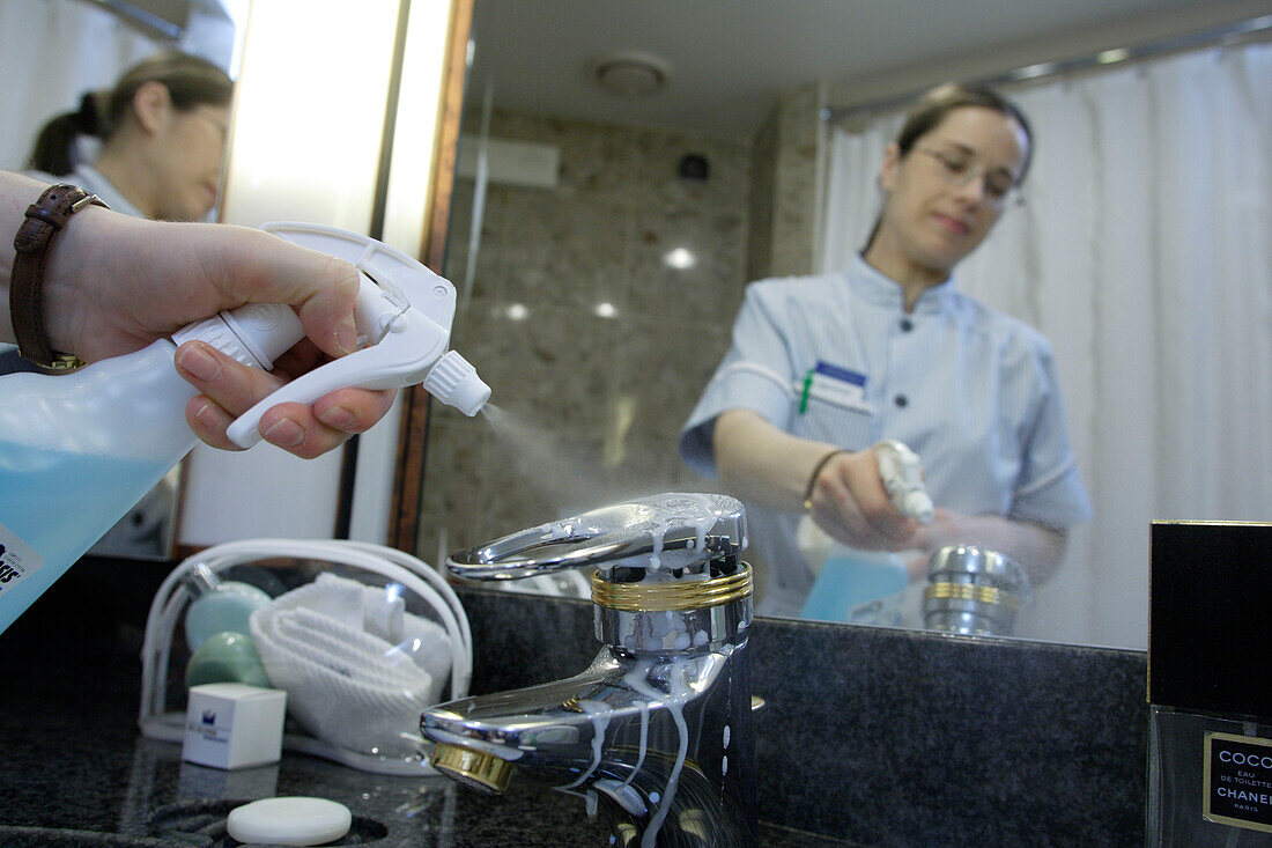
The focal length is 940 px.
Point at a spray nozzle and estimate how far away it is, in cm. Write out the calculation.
Position in the image: (382, 327)
Endpoints: (174, 336), (448, 330)
Size in the image = √((448 − 174)² + (336 − 330)²) = 274 px
Physical size ≈ 9.8 cm
Distance = focal length × physical size ÷ size in the image = 940 × 9.8 ÷ 274 = 33.6 cm
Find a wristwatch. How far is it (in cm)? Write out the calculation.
Position in the image: (35, 273)
Endpoints: (29, 361), (52, 186)
Size in the image = √((52 − 29)² + (361 − 186)²) = 177 px
Physical size ≈ 6.5 cm
Distance = focal length × physical size ÷ size in the image = 940 × 6.5 ÷ 177 = 34.5 cm
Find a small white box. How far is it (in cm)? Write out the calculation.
Position in the image: (234, 724)
Endpoints: (186, 732), (285, 716)
Size in the image = √((285 − 186)² + (732 − 716)²) = 100 px
Physical size ≈ 4.9 cm
Distance = focal length × physical size ÷ size in the image = 940 × 4.9 ÷ 100 = 46.1 cm
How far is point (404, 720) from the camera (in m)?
0.451
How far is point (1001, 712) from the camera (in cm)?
39.5
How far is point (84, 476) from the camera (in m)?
0.312
